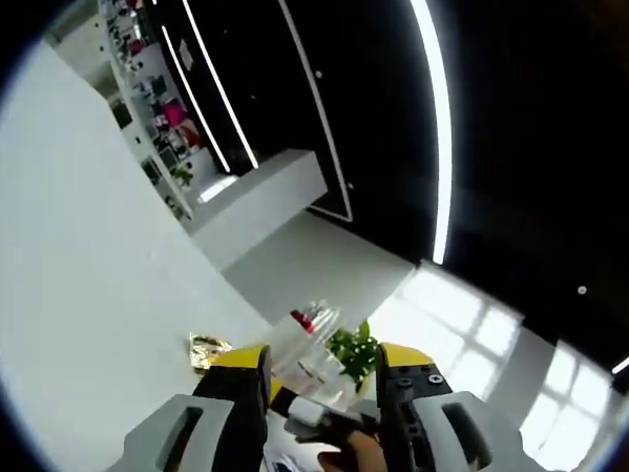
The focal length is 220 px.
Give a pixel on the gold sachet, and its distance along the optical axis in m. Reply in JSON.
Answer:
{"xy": [209, 348], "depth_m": 0.236}

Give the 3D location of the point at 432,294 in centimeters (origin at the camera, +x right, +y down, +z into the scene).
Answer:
(146.7, 72.5, 243.7)

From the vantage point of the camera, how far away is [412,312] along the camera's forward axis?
2.363 metres

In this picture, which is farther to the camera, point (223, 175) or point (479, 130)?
point (223, 175)

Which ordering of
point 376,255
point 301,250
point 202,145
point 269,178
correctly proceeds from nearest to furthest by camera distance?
point 269,178 → point 376,255 → point 301,250 → point 202,145

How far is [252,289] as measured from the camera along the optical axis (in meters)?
3.297

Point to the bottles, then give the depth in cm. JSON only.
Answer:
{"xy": [315, 341], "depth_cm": 28.8}

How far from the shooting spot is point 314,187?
3262 mm

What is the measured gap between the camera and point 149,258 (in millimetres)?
271

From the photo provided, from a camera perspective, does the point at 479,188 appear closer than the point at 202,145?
Yes

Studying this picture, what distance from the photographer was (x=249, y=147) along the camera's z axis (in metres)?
4.405

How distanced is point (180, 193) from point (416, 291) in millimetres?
3165

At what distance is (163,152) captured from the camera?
3.061 meters

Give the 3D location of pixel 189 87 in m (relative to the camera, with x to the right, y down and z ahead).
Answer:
(-3.064, -3.645, 3.911)

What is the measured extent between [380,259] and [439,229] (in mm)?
1131

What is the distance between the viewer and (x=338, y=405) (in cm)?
73.2

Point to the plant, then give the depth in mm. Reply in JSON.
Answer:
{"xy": [357, 348], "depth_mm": 878}

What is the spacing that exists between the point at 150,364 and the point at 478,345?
2786 millimetres

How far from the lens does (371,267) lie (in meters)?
3.013

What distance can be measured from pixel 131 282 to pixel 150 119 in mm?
4825
